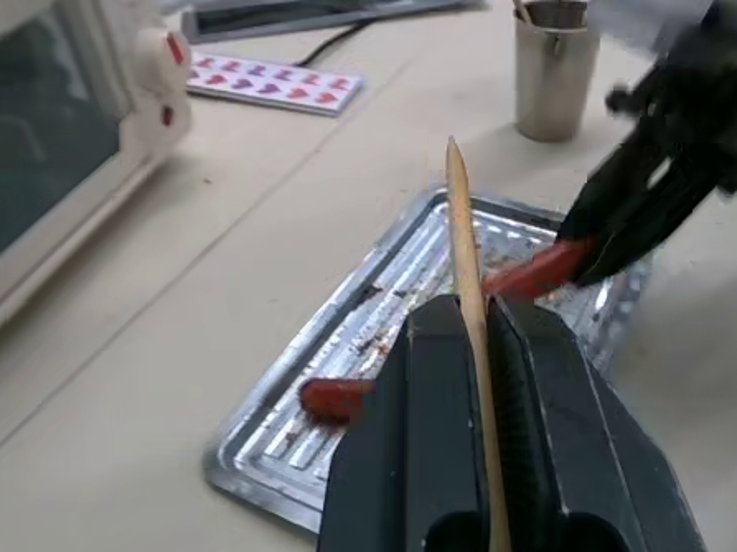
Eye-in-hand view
Measured from the camera, is the surface at (381, 233) farther than the surface at (571, 424)?
1) Yes
2) No
=> 1) Yes
Which one is farther, camera-wise: the surface at (266, 310) or the skewer at (467, 249)?
1) the surface at (266, 310)
2) the skewer at (467, 249)
=> 1) the surface at (266, 310)
What distance separates the surface at (234, 468) from the camera?
1) 16.6 centimeters
2) 27.2 centimeters
3) 10.1 centimeters
=> 2) 27.2 centimeters
How far back is the surface at (328, 121) relative to the surface at (4, 17), as seen by the camera?
1) 25.7 centimeters
2) 13.3 centimeters
=> 1) 25.7 centimeters
In three-dimensional space, how far apart are the skewer at (467, 249) and the surface at (266, 310)?
1) 7.0 centimeters
2) 13.0 centimeters
3) 44.9 centimeters
4) 24.1 centimeters
=> 4) 24.1 centimeters
How far is the surface at (295, 439) from me, looking through this camera?
1) 27.9 centimeters
2) 40.8 centimeters
=> 1) 27.9 centimeters
